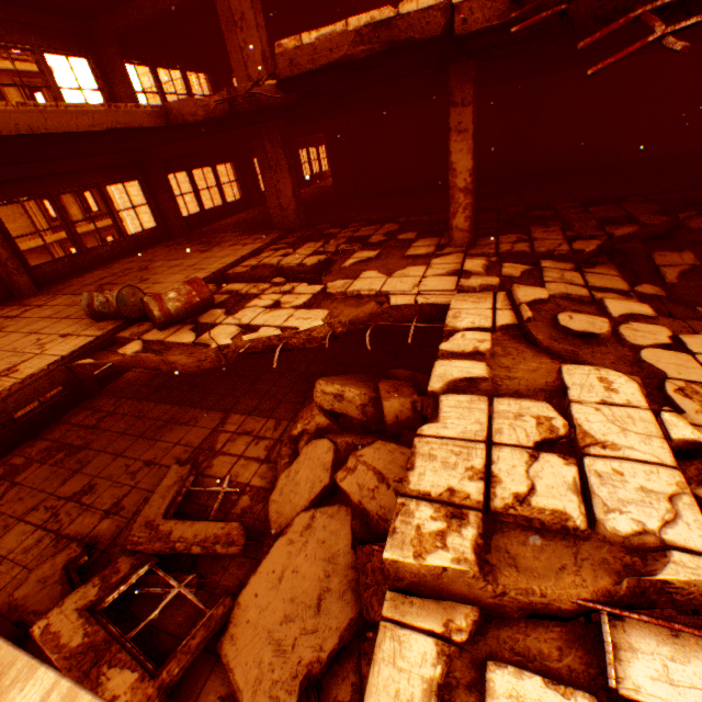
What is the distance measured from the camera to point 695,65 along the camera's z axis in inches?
372

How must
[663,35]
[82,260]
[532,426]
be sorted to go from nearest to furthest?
[663,35] → [532,426] → [82,260]

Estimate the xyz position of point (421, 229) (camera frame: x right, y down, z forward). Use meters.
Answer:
(1.68, -2.89, 8.36)

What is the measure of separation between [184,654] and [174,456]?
3936 mm

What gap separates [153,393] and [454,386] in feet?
29.1

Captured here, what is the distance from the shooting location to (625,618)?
5.82 feet

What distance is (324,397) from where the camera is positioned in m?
5.95

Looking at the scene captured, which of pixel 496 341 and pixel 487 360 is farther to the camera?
pixel 496 341

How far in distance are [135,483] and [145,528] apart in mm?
2041

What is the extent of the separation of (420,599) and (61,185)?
11.9 metres

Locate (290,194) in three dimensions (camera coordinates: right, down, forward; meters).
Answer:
(-1.72, -4.42, 9.93)

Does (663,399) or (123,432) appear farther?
(123,432)

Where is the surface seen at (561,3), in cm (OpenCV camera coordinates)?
(145, -240, 242)

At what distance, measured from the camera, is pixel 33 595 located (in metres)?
4.97

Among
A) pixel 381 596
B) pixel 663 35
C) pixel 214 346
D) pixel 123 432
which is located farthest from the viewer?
pixel 123 432

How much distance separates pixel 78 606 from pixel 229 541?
1830 mm

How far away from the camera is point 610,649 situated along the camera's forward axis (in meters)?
1.67

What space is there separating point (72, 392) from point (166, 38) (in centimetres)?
1147

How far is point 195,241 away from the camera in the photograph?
36.3 feet

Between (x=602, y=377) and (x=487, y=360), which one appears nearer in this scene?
(x=602, y=377)

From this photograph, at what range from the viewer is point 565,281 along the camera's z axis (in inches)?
194

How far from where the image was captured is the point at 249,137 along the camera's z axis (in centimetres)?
946

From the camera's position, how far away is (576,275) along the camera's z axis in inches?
201
